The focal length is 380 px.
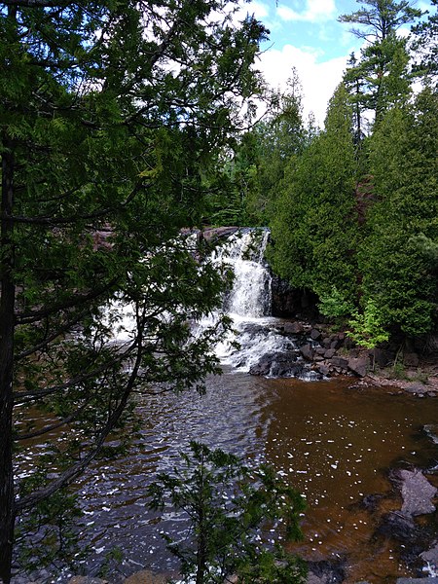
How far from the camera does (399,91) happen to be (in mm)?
21953

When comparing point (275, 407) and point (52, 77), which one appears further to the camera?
point (275, 407)

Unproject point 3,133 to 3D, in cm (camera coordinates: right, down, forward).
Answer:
(-123, -90, 216)

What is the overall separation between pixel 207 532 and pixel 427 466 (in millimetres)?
7104

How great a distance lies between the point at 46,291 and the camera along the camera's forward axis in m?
3.01

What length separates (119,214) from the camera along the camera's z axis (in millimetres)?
2369

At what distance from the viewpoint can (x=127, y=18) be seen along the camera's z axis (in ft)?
8.32

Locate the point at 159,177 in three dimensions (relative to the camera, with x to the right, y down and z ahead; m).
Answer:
(-0.33, -0.62, 2.07)

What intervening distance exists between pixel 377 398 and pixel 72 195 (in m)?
11.5

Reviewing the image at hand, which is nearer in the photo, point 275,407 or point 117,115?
point 117,115

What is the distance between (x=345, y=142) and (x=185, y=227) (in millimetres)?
18589

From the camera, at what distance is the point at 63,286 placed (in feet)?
9.26

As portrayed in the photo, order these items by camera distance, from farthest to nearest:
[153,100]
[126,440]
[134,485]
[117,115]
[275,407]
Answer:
1. [275,407]
2. [134,485]
3. [126,440]
4. [153,100]
5. [117,115]

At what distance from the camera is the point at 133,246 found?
7.82 ft

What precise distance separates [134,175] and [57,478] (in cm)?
232

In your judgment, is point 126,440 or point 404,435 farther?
point 404,435

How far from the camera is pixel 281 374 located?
13820 millimetres

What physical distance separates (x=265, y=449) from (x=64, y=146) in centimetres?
815

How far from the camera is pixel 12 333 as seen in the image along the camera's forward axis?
8.41 feet

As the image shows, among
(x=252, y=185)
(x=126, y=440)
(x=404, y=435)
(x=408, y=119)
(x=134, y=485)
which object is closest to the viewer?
(x=252, y=185)

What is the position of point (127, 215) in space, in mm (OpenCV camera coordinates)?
(-573, -481, 2387)

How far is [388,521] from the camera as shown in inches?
244

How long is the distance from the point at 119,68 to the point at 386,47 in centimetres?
3260
